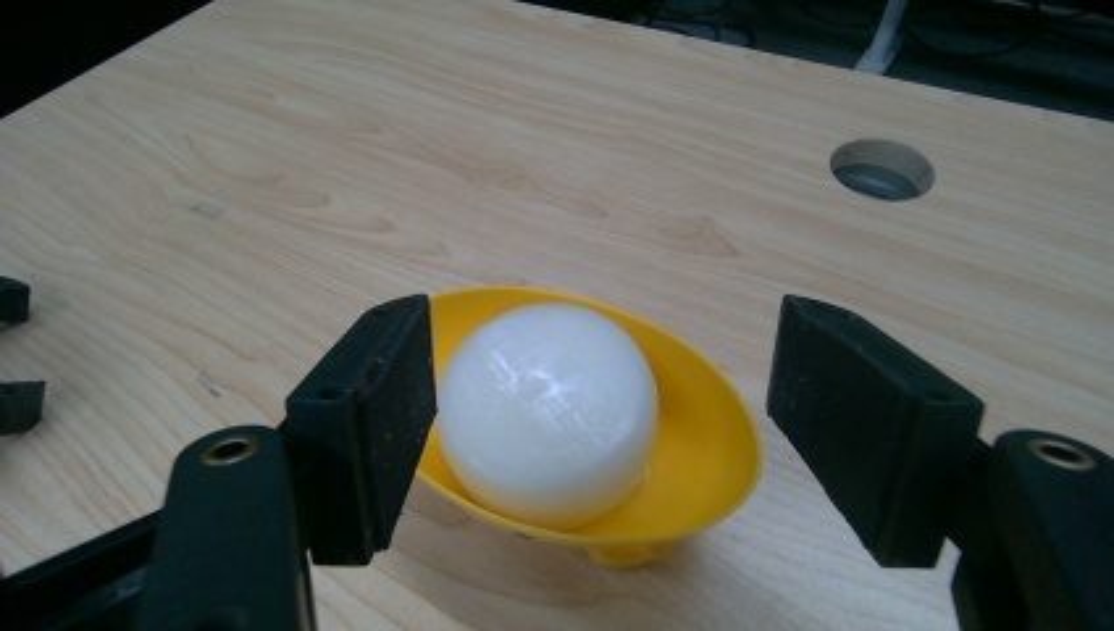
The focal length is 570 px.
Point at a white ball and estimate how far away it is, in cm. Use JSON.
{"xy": [547, 395], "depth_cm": 15.9}
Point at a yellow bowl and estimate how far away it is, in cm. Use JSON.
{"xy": [705, 456], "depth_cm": 17.1}
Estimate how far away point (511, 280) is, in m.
0.273
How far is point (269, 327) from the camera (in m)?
0.269
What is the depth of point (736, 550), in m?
0.191
